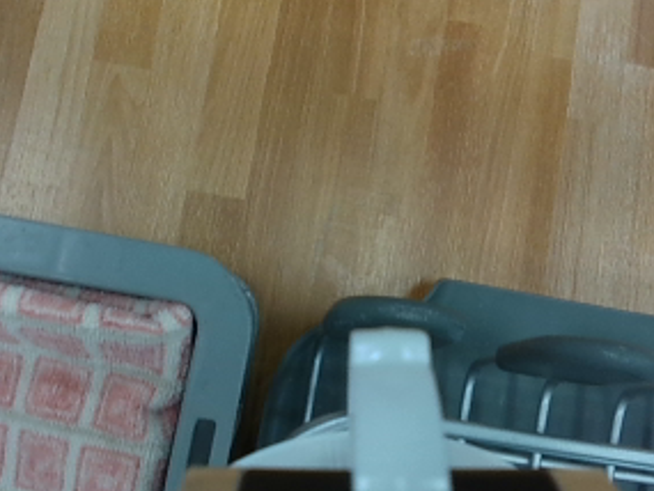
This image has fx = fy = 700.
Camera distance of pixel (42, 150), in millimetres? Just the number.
323
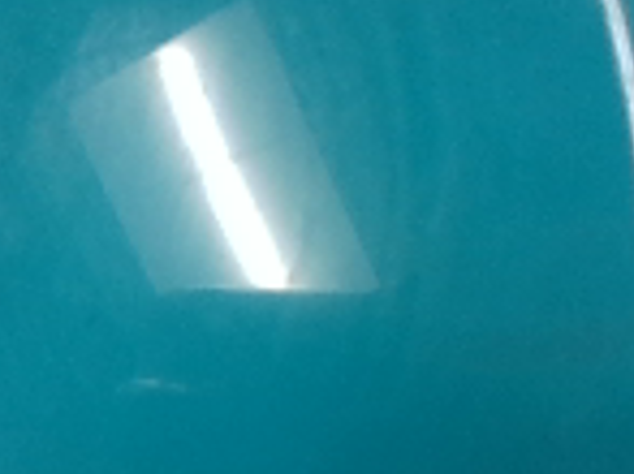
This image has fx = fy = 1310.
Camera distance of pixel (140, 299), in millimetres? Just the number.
93
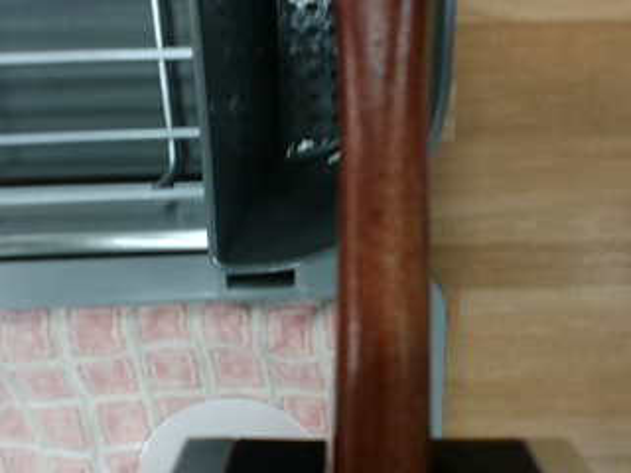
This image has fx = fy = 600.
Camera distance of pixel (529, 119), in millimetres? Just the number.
287
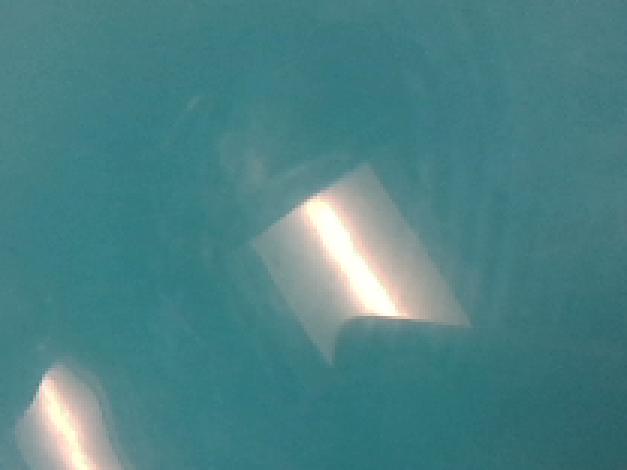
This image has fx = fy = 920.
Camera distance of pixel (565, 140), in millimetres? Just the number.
82
